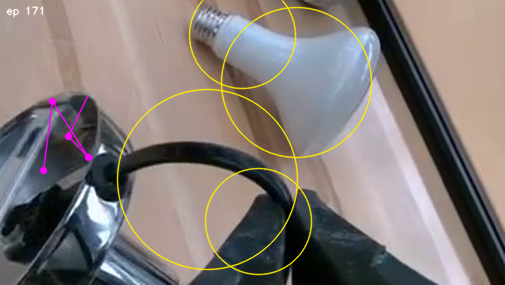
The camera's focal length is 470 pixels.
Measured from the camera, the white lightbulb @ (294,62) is 29.5 cm away.
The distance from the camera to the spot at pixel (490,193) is 48.3 cm.
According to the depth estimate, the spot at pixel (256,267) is 7.1 cm from the camera.
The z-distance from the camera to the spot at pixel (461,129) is 50.7 cm.
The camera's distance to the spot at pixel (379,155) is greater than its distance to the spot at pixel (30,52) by 14.2 cm.
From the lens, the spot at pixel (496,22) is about 69.6 cm away.
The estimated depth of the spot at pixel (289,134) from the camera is 31.4 cm.
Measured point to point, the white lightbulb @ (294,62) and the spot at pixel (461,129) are 29.2 cm apart.
